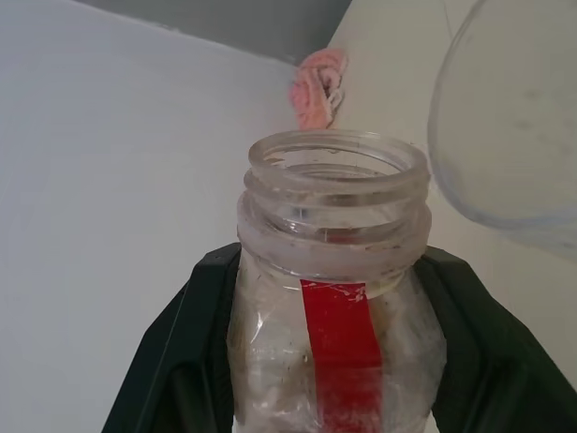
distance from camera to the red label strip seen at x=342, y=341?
62 mm
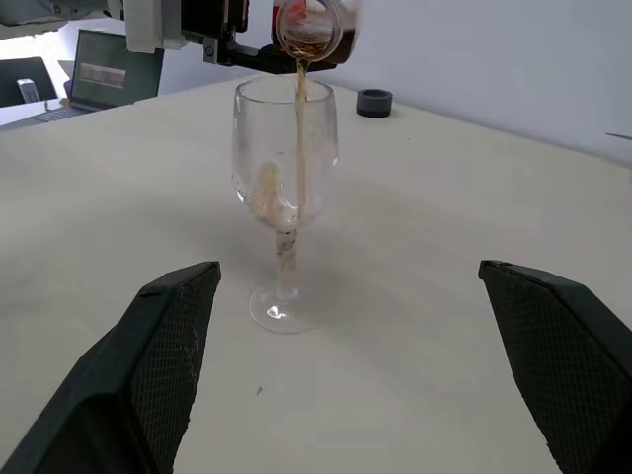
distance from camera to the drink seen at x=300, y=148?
218 mm
